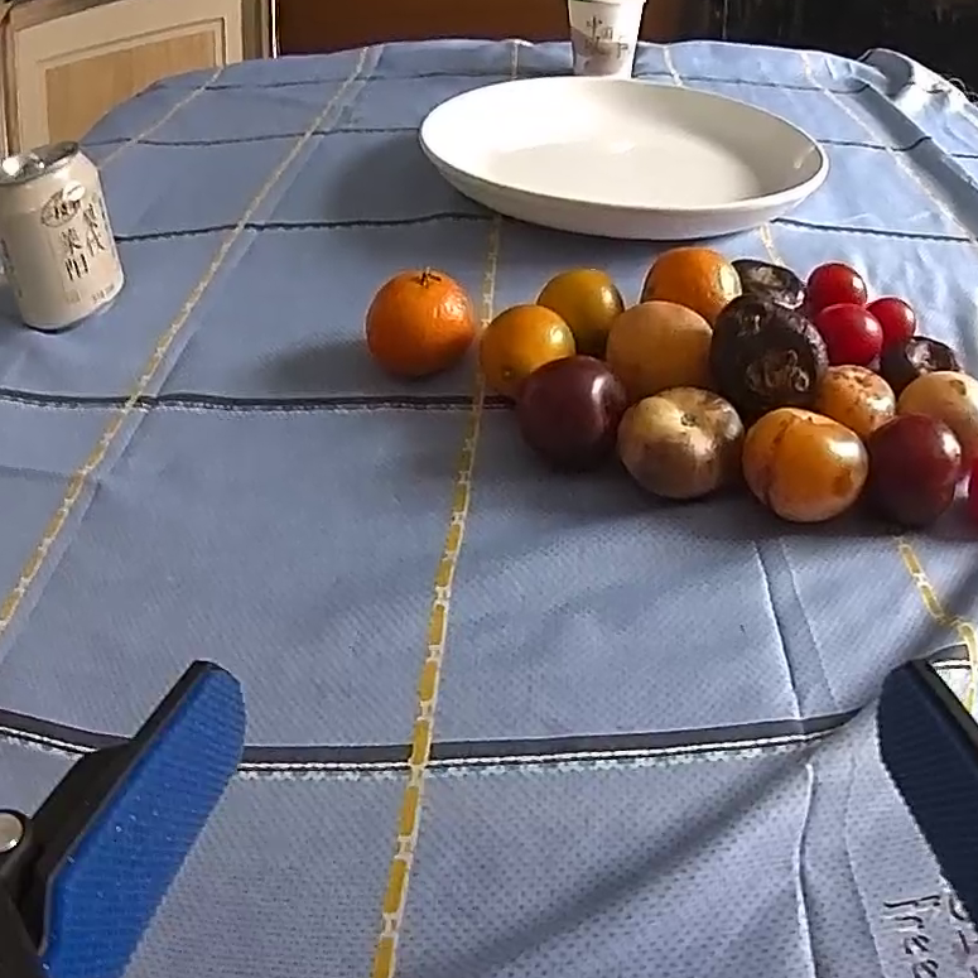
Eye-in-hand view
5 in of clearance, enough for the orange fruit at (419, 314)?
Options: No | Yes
Yes
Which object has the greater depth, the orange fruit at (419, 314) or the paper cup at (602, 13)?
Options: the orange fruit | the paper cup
the paper cup
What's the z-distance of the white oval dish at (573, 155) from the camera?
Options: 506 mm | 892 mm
506 mm
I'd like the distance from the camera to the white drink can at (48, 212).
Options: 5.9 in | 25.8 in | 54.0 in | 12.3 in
12.3 in
